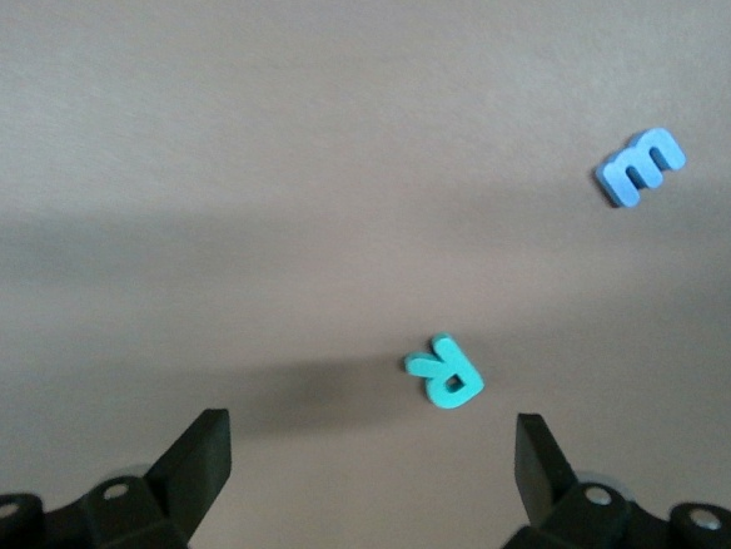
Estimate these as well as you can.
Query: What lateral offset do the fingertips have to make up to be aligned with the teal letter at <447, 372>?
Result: 3.1 centimeters to the right
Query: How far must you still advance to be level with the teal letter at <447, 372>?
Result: 7.1 centimeters
